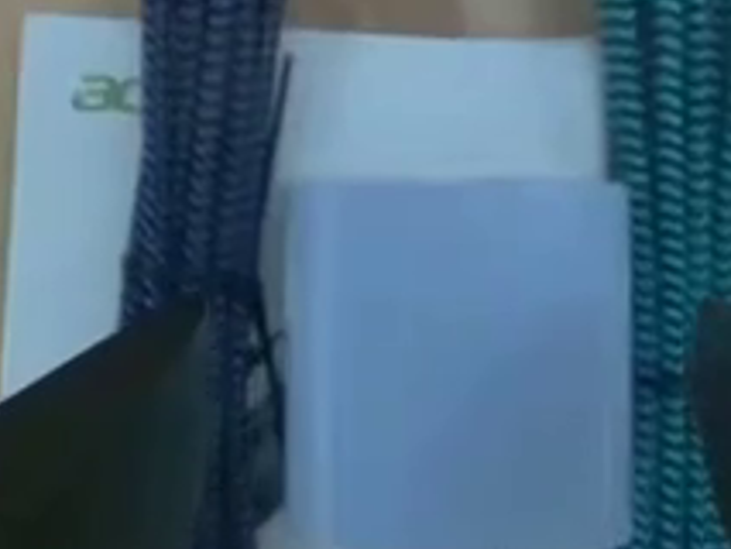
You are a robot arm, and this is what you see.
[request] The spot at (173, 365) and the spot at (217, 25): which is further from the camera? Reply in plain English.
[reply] Of the spot at (173, 365) and the spot at (217, 25), the more remote from the camera is the spot at (217, 25).
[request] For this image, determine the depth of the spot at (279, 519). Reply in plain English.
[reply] The distance from the camera to the spot at (279, 519) comes out to 16.5 centimetres.
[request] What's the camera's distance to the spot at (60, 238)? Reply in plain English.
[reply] The depth of the spot at (60, 238) is 16.0 centimetres.
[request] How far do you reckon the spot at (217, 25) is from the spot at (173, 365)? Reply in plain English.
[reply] The spot at (217, 25) and the spot at (173, 365) are 6.8 centimetres apart.
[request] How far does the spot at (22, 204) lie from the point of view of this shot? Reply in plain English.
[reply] The estimated depth of the spot at (22, 204) from the camera is 16.0 centimetres.
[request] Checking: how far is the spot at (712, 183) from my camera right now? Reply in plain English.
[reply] The spot at (712, 183) is at a depth of 15.5 centimetres.
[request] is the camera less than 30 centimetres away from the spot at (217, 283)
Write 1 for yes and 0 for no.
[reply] 1
